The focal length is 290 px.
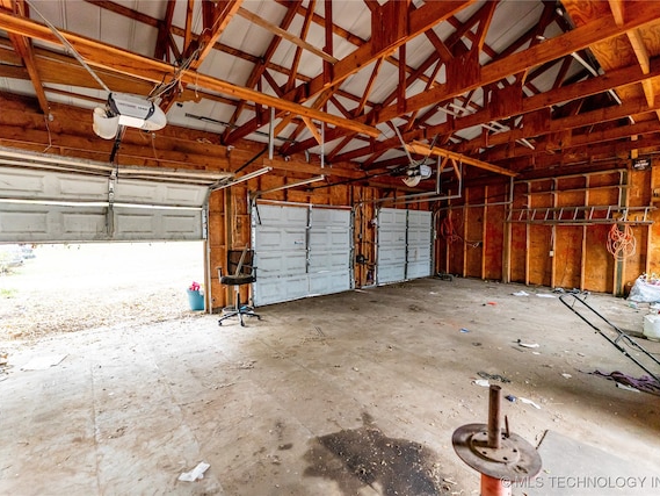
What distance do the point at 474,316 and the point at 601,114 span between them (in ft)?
11.3

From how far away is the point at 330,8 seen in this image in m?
2.92

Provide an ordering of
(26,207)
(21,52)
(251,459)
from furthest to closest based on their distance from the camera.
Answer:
(26,207) → (21,52) → (251,459)

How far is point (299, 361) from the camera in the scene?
3444 mm

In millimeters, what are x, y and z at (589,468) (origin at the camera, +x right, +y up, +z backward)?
(1627, -1377, -1780)

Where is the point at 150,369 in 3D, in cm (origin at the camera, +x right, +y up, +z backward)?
(-197, -134, -333)

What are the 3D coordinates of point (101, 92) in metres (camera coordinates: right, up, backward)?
(-2.92, 1.99, -3.89)

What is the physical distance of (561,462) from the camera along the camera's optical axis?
184 cm

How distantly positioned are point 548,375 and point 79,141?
647cm

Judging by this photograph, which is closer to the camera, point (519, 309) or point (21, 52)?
point (21, 52)

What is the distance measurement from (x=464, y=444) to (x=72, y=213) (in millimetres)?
5211

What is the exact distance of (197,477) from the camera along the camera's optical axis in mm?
1836

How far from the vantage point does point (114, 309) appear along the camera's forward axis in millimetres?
5804

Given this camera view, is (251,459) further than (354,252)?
No

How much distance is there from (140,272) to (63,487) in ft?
33.0

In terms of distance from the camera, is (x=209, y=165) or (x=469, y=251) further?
(x=469, y=251)

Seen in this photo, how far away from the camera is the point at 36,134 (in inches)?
156

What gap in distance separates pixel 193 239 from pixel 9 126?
8.31ft

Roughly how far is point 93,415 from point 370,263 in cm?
648

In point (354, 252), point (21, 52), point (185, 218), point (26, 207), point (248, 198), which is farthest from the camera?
point (354, 252)

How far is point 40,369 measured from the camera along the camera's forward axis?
3.34 meters

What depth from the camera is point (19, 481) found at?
1854mm

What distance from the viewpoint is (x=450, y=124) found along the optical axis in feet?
14.6
